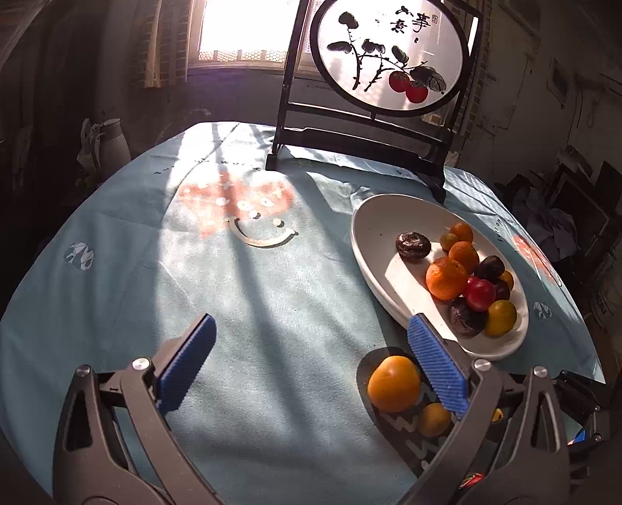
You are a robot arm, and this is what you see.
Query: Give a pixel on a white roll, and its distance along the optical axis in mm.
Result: Not found.
Query: What's the camera depth reading for the surface at (499, 217)? Roughly is fine.
Result: 424 millimetres.
Query: From where this photo was taken, how far away is the small fruit located at (434, 420)? Roughly is fine.
Result: 118 millimetres.
Query: Any orange fruit in view?
Result: Yep.
Query: Compute the norm of the vector from the dark framed round screen located at (385, 58) to the surface at (201, 58). Roughly is fine.
Result: 892 millimetres.
Query: What is the Euclidean distance between the surface at (274, 354) and the light blue tablecloth located at (241, 295)? Roughly is fine.
Result: 58 millimetres.
Query: Measured from the camera, is the surface at (385, 440) farther than the surface at (135, 172)?
Result: Nope.
